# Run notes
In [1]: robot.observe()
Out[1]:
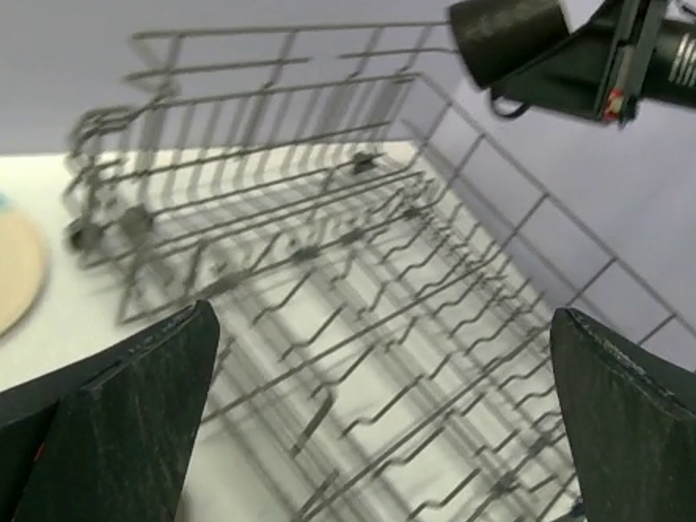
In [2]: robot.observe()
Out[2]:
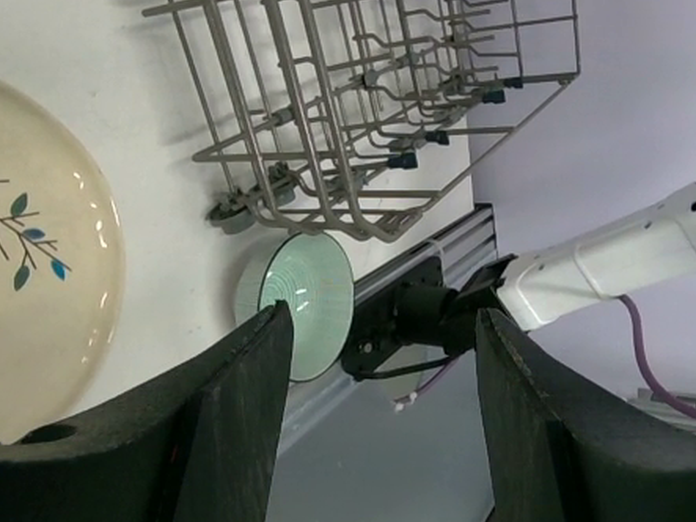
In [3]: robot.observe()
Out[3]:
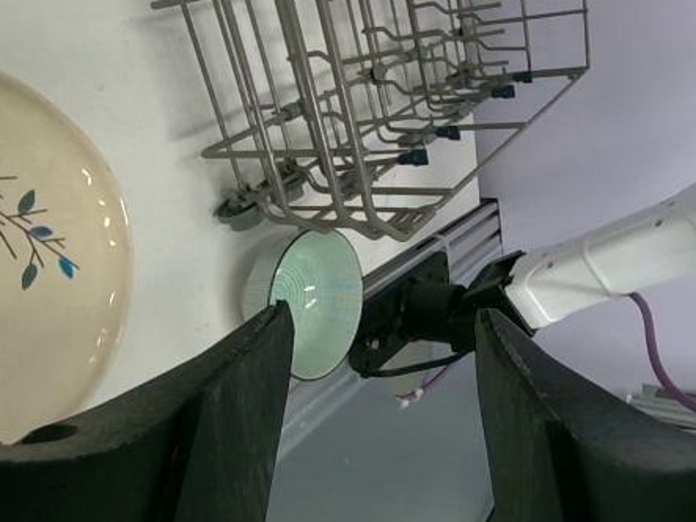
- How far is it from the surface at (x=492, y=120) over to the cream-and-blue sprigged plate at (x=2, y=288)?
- approx. 66.3 cm
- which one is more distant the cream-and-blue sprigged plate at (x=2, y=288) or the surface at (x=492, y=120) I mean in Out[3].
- the surface at (x=492, y=120)
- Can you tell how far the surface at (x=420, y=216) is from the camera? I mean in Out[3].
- approx. 37.4 cm
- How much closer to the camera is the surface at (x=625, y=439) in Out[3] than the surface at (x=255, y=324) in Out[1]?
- 55.0 cm
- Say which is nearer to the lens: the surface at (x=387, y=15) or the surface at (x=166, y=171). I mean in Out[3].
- the surface at (x=166, y=171)
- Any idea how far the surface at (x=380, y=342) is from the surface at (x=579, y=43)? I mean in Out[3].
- approx. 45.3 cm
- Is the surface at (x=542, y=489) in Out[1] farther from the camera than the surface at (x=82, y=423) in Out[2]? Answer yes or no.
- yes
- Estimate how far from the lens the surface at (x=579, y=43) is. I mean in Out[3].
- approx. 73.7 cm
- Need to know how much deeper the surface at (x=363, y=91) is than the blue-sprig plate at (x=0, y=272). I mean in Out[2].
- approx. 22.7 cm
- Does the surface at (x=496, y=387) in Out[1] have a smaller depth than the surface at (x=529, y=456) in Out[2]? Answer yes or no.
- no
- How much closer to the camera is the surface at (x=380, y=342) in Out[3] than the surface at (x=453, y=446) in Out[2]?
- 19.1 cm
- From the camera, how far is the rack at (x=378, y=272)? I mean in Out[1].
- approx. 73.0 cm
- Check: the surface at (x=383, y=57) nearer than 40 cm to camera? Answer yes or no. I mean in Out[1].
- no
